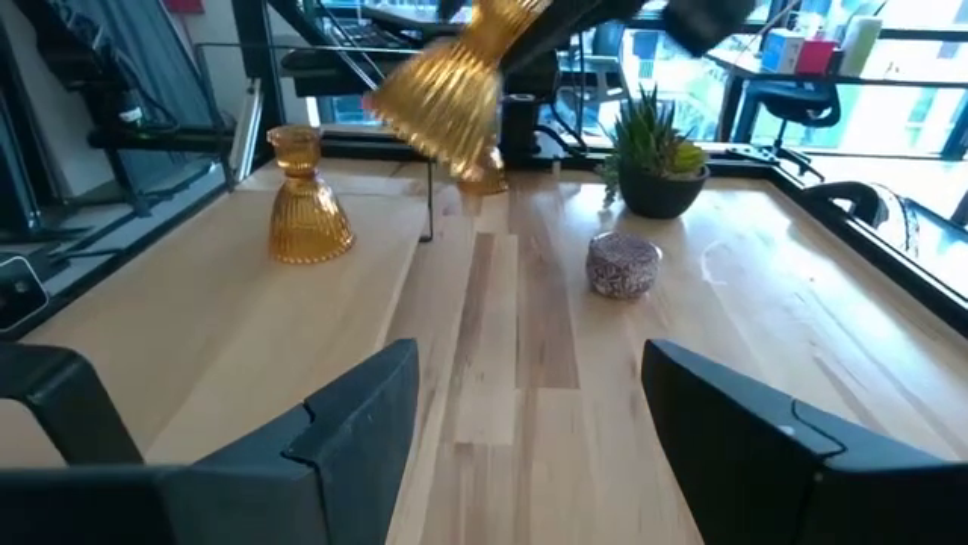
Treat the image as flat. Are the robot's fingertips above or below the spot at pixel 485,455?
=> above
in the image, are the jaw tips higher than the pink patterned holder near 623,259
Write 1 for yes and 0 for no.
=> 0
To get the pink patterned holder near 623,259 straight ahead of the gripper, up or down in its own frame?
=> down
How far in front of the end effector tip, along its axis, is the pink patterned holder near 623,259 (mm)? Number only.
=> 292
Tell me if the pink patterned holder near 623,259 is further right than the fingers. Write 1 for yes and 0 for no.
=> 1
